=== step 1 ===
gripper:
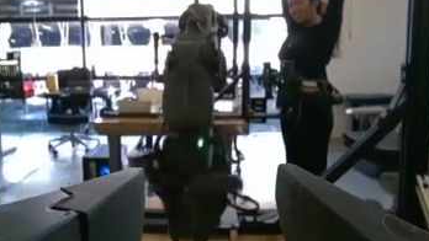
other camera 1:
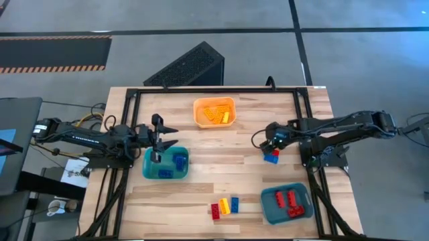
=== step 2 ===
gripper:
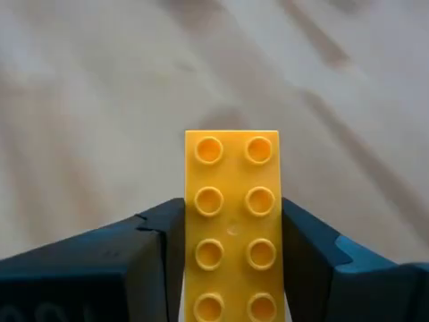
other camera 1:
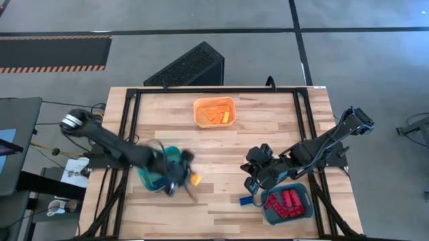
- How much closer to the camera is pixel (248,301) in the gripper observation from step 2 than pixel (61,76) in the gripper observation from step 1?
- 3.77 metres
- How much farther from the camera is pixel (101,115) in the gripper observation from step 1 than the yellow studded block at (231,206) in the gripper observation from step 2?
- 1.97 metres
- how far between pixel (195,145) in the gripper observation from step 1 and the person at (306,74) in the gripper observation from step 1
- 1.69 metres
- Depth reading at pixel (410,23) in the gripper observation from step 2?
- 0.20 metres
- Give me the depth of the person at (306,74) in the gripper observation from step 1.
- 2.10 metres
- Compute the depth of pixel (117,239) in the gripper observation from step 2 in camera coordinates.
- 0.06 metres
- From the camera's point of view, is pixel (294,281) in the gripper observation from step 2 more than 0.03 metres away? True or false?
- true
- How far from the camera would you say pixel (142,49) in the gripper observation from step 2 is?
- 0.25 metres
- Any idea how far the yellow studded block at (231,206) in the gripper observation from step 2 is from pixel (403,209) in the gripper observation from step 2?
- 0.14 metres
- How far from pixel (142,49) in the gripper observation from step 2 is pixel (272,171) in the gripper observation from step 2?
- 0.20 metres
